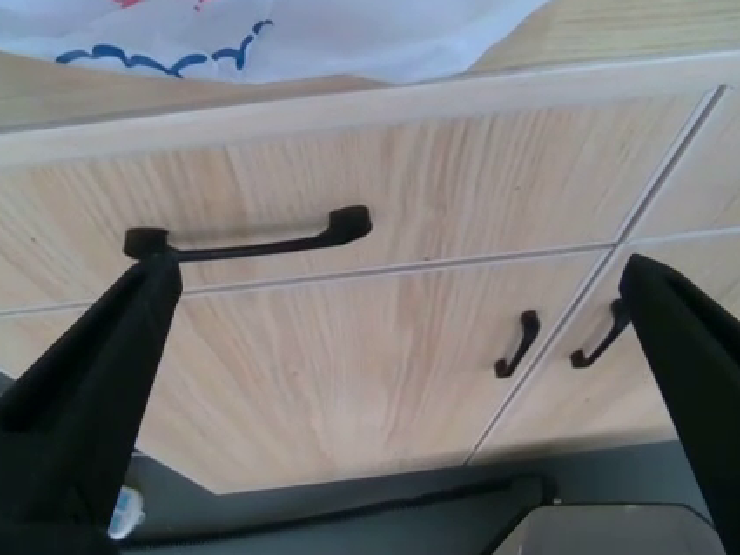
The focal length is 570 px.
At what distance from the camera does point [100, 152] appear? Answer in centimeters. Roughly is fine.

25

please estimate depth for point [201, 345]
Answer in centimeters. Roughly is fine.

43

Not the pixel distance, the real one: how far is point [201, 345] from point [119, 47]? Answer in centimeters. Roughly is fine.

29

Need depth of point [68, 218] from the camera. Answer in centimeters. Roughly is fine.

29

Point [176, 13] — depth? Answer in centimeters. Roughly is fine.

18

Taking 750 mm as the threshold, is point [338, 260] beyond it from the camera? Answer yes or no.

No.

